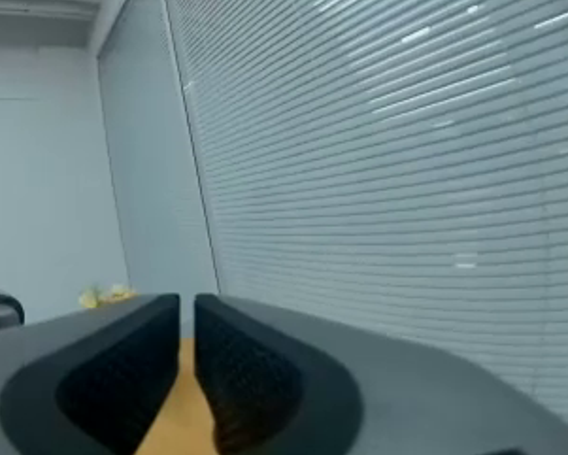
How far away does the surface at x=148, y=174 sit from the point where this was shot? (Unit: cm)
I'd say 125 centimeters.
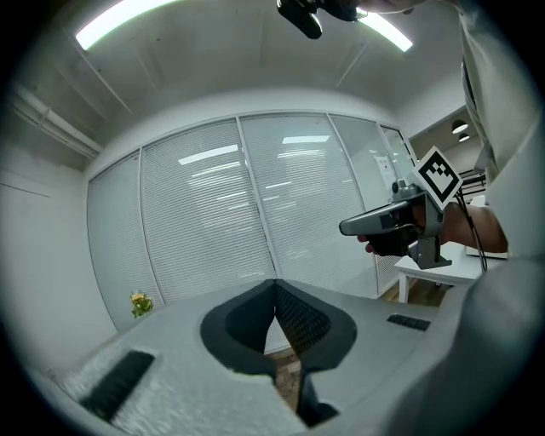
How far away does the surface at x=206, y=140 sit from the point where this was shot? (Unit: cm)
I'd say 104 centimeters.
